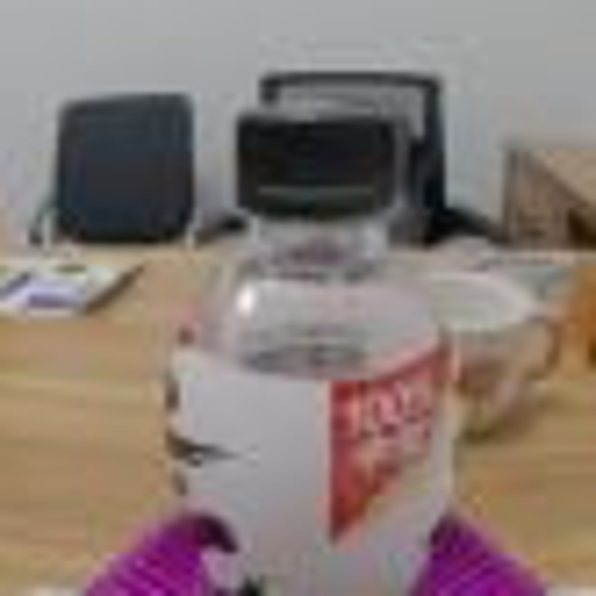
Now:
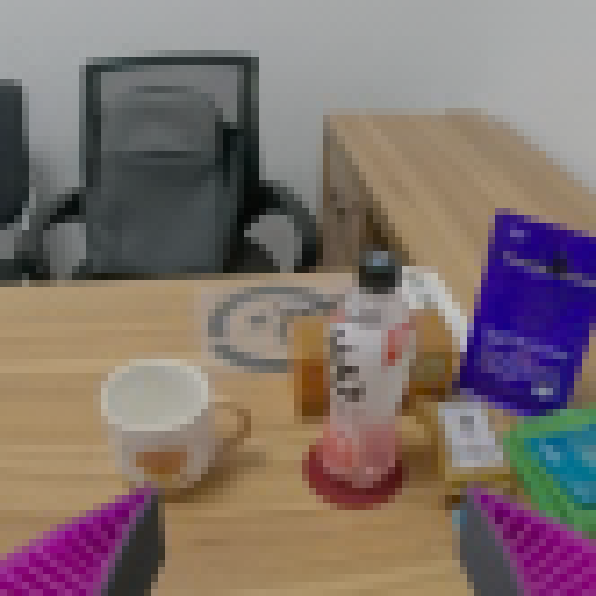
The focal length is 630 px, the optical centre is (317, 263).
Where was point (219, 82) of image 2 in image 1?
[404, 100]
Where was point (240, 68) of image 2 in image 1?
[424, 88]
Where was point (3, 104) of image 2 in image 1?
[170, 115]
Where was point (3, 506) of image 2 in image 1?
hidden
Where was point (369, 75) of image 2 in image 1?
[539, 111]
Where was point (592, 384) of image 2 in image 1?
out of view
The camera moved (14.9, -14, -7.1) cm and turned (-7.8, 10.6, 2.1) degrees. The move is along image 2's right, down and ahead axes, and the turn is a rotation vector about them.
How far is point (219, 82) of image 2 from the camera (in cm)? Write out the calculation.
Same point in image 1: (404, 100)
Lens distortion: too large to triangulate
Depth by eye: about 141.3 cm
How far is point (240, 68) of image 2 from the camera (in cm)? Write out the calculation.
Same point in image 1: (424, 88)
Lens distortion: too large to triangulate
Depth by eye: about 142.1 cm
